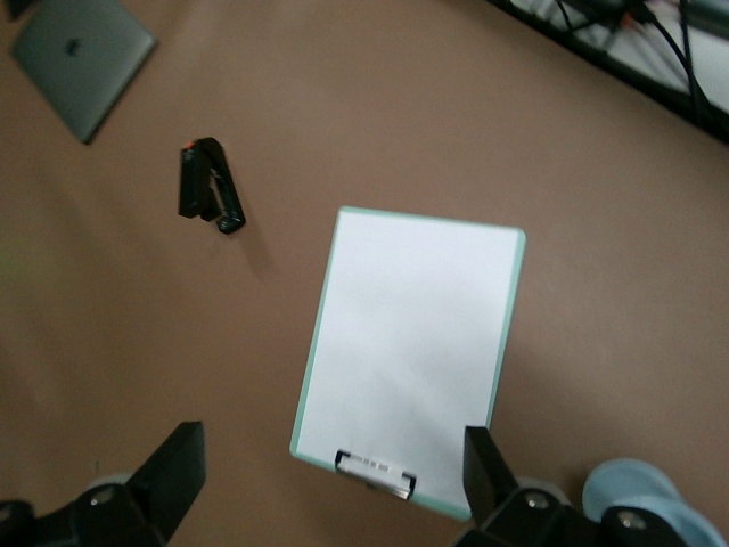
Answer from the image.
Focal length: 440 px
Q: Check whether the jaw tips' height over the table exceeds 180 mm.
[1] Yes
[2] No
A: 1
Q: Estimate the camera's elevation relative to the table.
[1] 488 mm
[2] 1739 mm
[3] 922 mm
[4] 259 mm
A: 1
